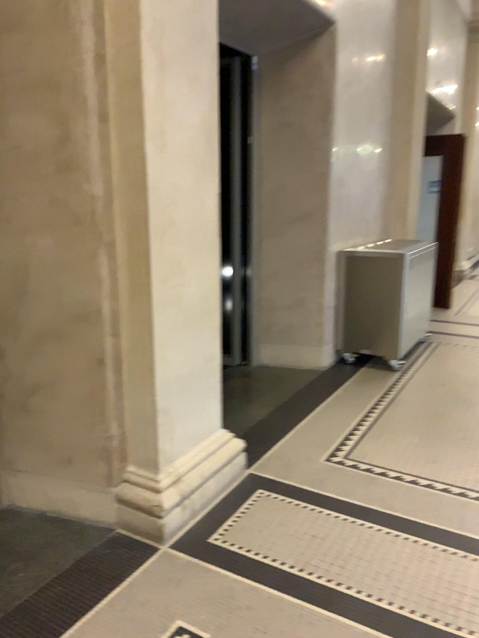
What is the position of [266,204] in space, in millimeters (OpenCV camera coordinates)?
(235, -891, 4410)

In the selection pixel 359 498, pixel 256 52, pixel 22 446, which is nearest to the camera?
pixel 22 446

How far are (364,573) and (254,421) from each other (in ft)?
5.02

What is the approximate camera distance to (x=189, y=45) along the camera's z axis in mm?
2277

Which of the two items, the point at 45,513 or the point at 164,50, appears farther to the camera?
the point at 45,513

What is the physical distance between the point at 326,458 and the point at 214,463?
71 centimetres

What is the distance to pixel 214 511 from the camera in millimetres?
2551

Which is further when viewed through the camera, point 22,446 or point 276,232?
point 276,232

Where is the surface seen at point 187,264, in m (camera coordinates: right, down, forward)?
(-0.24, -0.22, 2.45)

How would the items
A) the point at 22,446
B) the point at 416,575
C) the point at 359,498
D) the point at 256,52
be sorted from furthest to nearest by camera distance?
the point at 256,52 → the point at 359,498 → the point at 22,446 → the point at 416,575

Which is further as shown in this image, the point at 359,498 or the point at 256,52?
the point at 256,52

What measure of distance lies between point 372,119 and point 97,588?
437 centimetres

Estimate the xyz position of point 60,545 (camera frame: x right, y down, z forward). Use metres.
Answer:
(-0.77, 1.01, 2.30)

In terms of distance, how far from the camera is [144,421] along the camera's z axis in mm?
2340

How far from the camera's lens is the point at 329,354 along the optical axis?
15.5 ft

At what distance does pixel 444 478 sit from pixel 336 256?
2.24 metres

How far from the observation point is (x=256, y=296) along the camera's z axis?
4.60m

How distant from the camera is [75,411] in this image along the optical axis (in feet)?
7.75

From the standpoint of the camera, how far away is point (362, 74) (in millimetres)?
4652

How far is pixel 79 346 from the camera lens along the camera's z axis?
229cm

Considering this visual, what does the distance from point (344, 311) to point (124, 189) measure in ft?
9.58

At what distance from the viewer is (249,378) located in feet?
14.4

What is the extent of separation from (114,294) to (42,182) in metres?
0.54
